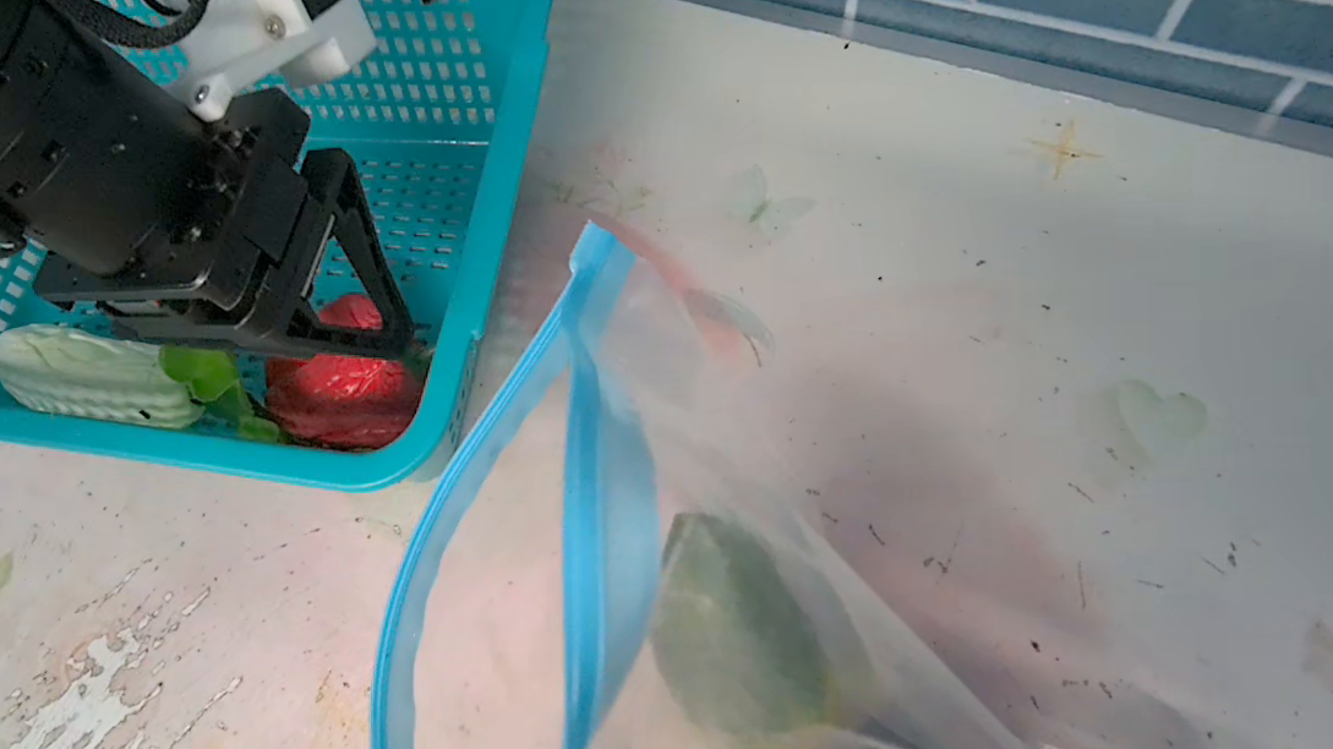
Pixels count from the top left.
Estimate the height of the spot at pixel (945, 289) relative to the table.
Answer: 0.0 centimetres
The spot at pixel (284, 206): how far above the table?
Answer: 18.8 centimetres
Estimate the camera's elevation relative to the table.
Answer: 37.3 centimetres
